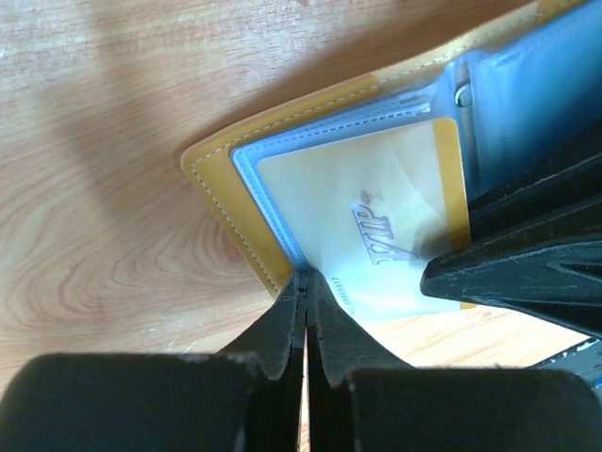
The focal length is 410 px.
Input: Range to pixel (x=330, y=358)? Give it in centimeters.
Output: Somewhere near 7.2 centimeters.
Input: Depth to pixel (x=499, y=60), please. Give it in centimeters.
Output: Around 10.9 centimeters.
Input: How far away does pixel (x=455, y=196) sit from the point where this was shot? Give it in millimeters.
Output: Roughly 115 millimeters from the viewpoint.
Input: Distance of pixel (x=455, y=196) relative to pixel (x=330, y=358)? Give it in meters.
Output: The distance is about 0.066 meters.
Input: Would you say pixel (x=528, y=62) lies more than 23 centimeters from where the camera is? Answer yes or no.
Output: no
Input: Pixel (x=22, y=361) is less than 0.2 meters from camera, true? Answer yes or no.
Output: yes
